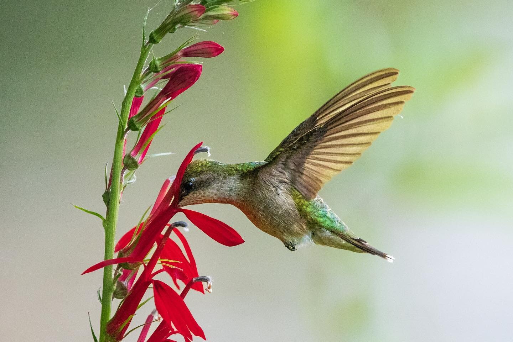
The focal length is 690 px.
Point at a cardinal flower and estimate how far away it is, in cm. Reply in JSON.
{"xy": [168, 212], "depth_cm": 20.9}
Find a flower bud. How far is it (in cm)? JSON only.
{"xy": [166, 93], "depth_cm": 20.5}
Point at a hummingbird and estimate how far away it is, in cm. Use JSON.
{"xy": [305, 168], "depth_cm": 24.6}
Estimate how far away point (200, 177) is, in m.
0.224
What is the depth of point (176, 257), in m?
0.226
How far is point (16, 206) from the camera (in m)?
0.344
